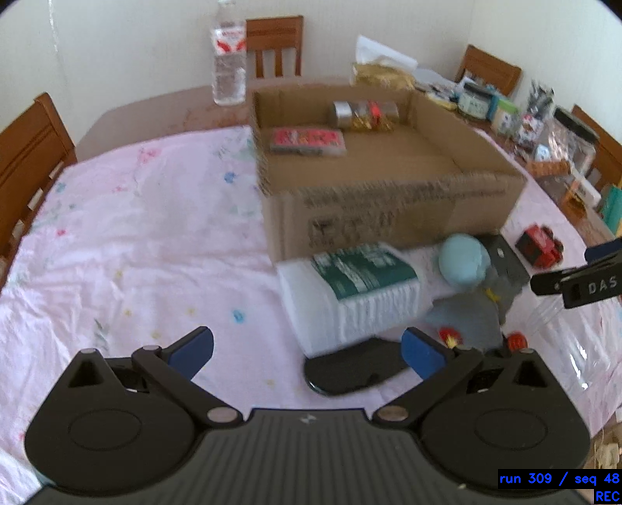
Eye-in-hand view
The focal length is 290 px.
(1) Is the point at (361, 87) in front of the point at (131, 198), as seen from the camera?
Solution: no
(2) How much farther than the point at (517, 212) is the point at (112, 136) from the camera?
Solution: Depth-wise, the point at (112, 136) exceeds the point at (517, 212) by 4.1 inches.
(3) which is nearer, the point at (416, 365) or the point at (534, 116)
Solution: From the camera's viewpoint, the closer of the point at (416, 365) and the point at (534, 116) is the point at (416, 365).
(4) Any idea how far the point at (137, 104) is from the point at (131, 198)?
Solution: The point at (131, 198) lies at a distance from the point at (137, 104) of about 16.1 inches.
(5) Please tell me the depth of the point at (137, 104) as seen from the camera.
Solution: The distance between the lens and the point at (137, 104) is 19.9 inches.
